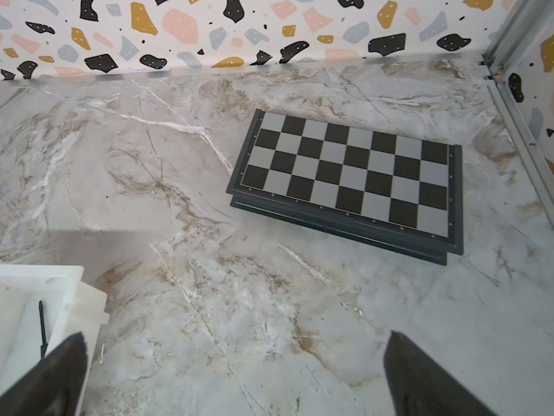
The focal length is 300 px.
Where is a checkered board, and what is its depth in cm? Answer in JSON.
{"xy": [383, 180], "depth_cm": 34.1}
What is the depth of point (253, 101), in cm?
47.3
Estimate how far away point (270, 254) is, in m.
0.35
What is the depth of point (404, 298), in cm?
31.5
